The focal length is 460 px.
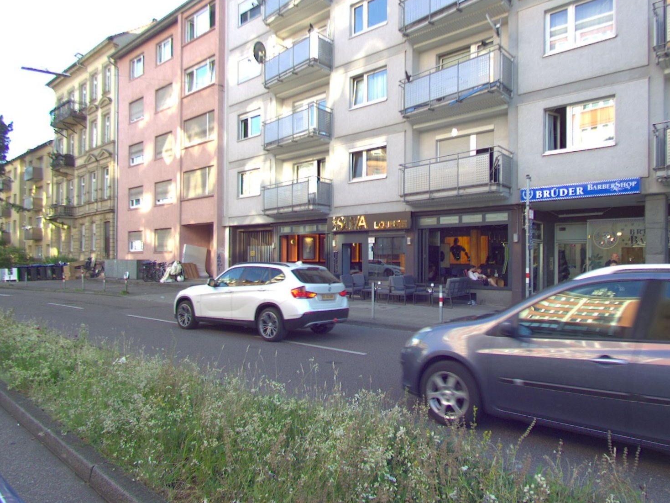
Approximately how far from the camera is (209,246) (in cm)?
2757

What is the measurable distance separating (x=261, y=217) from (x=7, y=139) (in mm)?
34350

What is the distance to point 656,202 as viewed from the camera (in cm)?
1128

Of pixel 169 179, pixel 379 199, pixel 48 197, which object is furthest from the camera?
pixel 48 197

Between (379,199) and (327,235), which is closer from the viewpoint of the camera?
(379,199)

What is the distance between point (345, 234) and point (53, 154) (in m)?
35.9

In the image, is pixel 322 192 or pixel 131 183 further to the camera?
pixel 131 183

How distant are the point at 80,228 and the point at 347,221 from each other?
29.2m

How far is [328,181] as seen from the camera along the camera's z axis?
19.2 meters

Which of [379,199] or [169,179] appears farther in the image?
[169,179]

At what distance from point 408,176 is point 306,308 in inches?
329

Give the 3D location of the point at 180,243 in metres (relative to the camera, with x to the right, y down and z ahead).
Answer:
(-8.75, -0.42, 26.28)

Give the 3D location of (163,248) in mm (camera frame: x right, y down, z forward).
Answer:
(-10583, -159, 28625)

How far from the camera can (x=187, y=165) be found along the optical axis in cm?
2589

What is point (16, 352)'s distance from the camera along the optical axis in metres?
6.38

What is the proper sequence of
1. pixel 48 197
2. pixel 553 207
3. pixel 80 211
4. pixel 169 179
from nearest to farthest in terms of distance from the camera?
pixel 553 207 < pixel 169 179 < pixel 80 211 < pixel 48 197

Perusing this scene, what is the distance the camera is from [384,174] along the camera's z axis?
17.0 m

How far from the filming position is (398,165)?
16.4 m

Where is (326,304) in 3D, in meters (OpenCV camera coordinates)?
(-0.15, 0.93, 8.11)

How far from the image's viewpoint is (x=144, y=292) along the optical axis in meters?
23.3

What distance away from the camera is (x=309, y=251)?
74.1ft

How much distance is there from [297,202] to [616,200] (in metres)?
11.2

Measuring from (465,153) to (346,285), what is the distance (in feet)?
29.1
